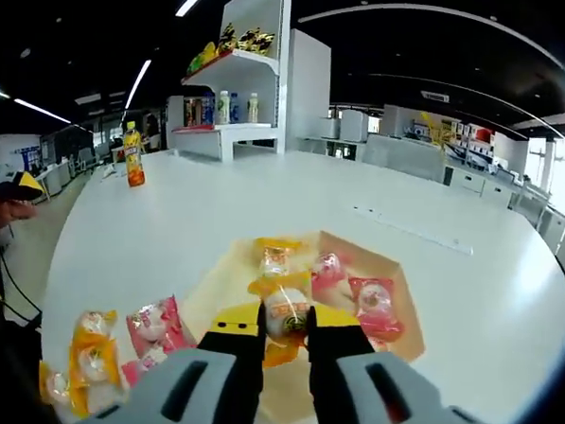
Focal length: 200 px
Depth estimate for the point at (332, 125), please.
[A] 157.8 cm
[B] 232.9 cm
B

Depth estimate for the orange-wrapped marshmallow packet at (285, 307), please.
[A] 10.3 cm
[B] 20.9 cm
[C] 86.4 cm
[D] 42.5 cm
A

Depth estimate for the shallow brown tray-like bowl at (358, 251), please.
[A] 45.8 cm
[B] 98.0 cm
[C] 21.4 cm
C

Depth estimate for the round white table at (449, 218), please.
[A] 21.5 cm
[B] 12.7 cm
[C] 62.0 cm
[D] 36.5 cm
D

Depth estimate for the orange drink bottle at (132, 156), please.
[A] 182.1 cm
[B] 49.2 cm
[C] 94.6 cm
B

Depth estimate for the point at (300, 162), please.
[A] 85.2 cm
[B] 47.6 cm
A

